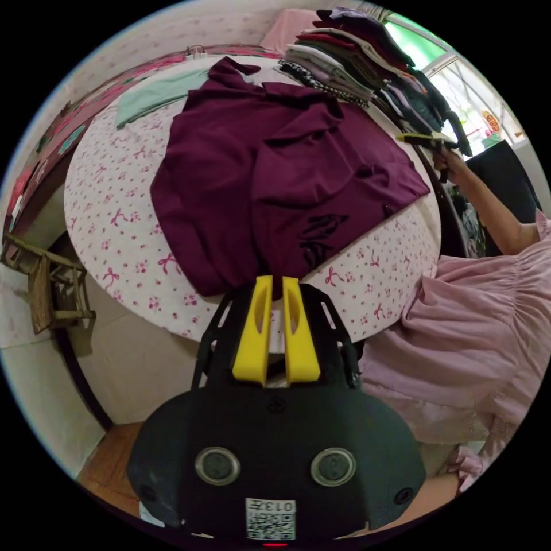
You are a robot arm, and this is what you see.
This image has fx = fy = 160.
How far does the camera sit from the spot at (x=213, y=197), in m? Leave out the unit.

0.162

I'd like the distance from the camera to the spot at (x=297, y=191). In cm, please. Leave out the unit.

17.9

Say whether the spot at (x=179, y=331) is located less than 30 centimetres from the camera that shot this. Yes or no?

yes

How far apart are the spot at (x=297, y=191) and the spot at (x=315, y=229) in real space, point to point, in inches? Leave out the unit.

2.0

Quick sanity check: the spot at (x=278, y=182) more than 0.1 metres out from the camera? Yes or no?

yes

